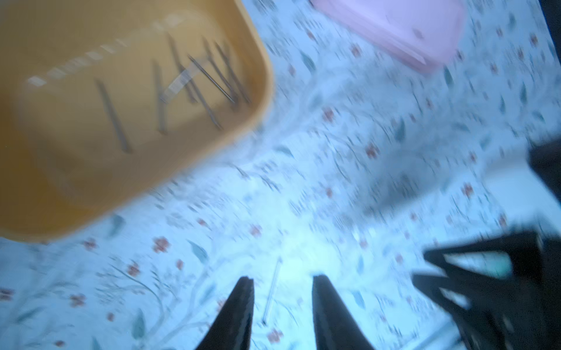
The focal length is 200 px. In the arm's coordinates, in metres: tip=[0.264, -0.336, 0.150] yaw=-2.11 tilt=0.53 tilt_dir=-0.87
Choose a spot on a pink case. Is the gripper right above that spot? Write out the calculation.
Pink case: at (415, 28)
Where the gripper would land: (258, 224)
Offset right in the image ~ 0.188 m
Offset up in the image ~ 0.218 m
Image right, in the arm's axes = (cos(yaw), sin(yaw)) = (cos(-2.11), sin(-2.11)) = (-0.513, -0.858)
Image up, in the arm's axes = (-sin(yaw), cos(yaw)) = (0.858, -0.513)
Move = offset right * image right + offset up * image up = 0.188 * (-0.513, -0.858) + 0.218 * (0.858, -0.513) = (0.091, -0.273) m
New position = tip + move = (0.264, -0.336) + (0.091, -0.273) = (0.355, -0.609) m
Distance to move = sqrt(0.091**2 + (-0.273)**2) = 0.288 m
Lined up (within 0.02 m)? 0.288 >= 0.02, so no
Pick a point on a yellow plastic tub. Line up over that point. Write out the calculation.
Yellow plastic tub: at (84, 55)
Where the gripper would land: (258, 224)
Offset right in the image ~ -0.174 m
Offset up in the image ~ 0.168 m
Image right, in the arm's axes = (cos(yaw), sin(yaw)) = (cos(-2.11), sin(-2.11)) = (-0.513, -0.858)
Image up, in the arm's axes = (-sin(yaw), cos(yaw)) = (0.858, -0.513)
Move = offset right * image right + offset up * image up = -0.174 * (-0.513, -0.858) + 0.168 * (0.858, -0.513) = (0.233, 0.063) m
New position = tip + move = (0.264, -0.336) + (0.233, 0.063) = (0.497, -0.273) m
Distance to move = sqrt(0.233**2 + 0.063**2) = 0.241 m
Lined up already (within 0.02 m)? 0.241 >= 0.02, so no
